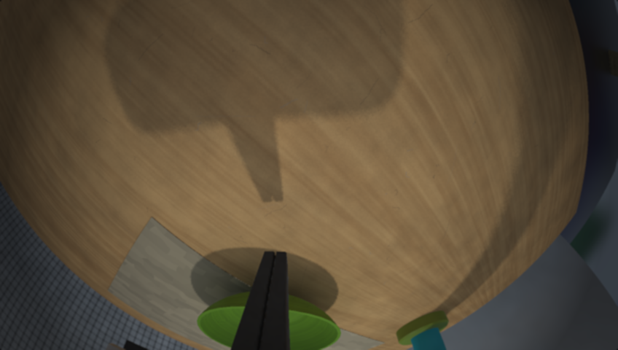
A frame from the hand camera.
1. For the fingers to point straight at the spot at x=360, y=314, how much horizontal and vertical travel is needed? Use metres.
About 0.081 m to the right and 0.156 m down.
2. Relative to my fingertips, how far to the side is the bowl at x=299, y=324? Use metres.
Maybe 0.009 m to the right.
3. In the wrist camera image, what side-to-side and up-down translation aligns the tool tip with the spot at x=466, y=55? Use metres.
The offset is 0.117 m to the right and 0.118 m up.
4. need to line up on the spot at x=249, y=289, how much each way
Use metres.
Needs 0.038 m to the left and 0.085 m down to point at the spot at x=249, y=289.
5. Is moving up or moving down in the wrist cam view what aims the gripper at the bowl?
Go down to aim at the bowl.
